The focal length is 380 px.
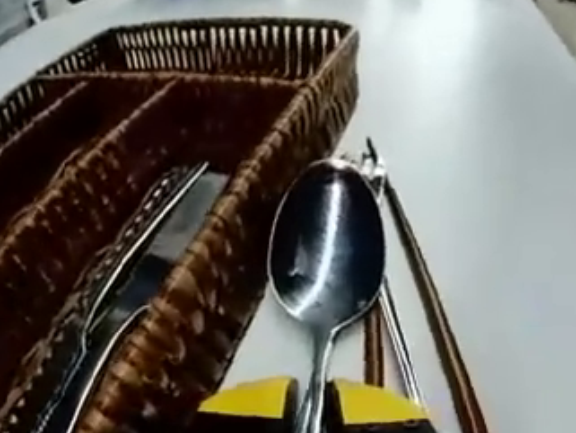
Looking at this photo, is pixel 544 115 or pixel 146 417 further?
pixel 544 115

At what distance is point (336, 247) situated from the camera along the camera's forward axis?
0.13m

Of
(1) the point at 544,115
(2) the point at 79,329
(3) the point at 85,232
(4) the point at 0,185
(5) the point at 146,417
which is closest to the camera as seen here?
(5) the point at 146,417

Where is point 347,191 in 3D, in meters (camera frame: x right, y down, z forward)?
(0.021, -0.009, 0.136)

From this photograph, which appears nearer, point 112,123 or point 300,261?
point 300,261

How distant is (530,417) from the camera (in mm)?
103

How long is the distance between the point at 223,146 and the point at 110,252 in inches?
3.43

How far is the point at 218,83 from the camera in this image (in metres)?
0.19

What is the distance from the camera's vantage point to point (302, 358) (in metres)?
0.13

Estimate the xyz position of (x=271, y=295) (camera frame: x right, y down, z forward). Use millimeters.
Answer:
(-7, 33, 156)

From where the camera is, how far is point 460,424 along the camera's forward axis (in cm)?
10.8

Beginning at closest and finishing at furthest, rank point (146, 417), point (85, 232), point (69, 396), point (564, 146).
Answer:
point (146, 417) → point (69, 396) → point (85, 232) → point (564, 146)

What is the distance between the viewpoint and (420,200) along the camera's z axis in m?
0.18

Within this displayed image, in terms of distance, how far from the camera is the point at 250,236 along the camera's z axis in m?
0.13

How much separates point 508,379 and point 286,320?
0.298 ft

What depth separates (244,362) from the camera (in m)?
0.14

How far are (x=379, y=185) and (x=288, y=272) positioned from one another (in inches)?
3.26

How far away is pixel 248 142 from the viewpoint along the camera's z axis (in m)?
0.21

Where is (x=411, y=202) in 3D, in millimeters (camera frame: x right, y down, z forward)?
(63, -7, 185)

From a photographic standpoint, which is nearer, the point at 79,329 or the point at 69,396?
the point at 69,396

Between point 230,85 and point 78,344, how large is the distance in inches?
5.72

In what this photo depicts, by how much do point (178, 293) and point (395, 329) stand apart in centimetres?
8.4

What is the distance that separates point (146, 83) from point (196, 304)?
0.521ft
